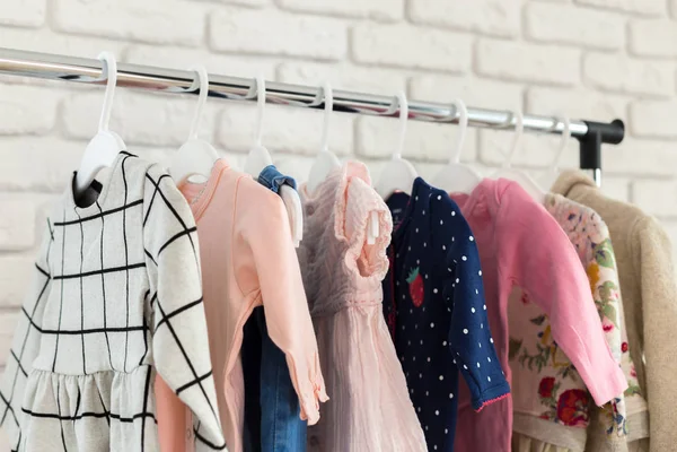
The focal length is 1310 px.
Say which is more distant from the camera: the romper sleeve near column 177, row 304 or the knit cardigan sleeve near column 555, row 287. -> The knit cardigan sleeve
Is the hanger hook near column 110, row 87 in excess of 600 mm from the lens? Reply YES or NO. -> YES
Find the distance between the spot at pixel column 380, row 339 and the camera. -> About 1166 mm
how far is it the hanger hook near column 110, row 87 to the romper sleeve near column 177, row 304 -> About 242 mm
